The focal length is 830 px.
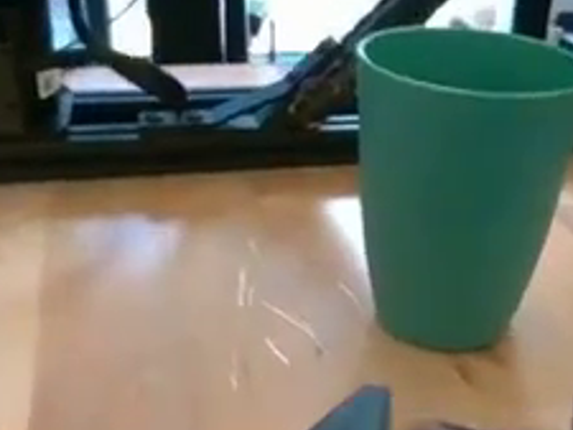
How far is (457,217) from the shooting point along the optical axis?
0.27 m

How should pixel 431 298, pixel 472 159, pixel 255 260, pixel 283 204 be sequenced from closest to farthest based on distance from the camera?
pixel 472 159 → pixel 431 298 → pixel 255 260 → pixel 283 204

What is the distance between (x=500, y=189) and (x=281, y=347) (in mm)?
99

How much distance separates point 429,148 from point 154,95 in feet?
0.75

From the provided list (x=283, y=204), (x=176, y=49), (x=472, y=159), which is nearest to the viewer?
(x=472, y=159)

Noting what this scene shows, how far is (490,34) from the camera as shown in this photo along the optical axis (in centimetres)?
29.8

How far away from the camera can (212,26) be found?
34.77 inches

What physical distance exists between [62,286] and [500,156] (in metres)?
0.18

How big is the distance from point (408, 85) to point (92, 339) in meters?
0.14

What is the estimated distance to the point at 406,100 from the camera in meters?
0.25

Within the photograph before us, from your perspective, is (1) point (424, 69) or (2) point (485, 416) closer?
(2) point (485, 416)

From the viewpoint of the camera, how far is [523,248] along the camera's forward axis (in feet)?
0.90

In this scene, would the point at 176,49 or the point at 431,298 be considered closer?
the point at 431,298

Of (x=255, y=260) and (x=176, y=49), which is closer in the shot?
(x=255, y=260)

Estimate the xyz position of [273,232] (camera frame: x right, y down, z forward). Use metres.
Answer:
(-0.004, 0.008, 0.376)

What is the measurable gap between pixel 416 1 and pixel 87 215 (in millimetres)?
191

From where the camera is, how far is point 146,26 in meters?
0.89

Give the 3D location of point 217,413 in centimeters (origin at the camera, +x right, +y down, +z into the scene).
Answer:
(-2.1, 6.4, 26.6)

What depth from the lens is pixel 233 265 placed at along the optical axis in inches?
13.77

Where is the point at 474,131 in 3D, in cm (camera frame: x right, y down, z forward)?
(5.8, -2.5, 24.7)

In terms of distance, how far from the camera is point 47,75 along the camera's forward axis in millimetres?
418

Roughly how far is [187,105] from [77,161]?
7.5cm

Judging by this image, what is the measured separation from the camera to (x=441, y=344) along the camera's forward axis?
0.973ft
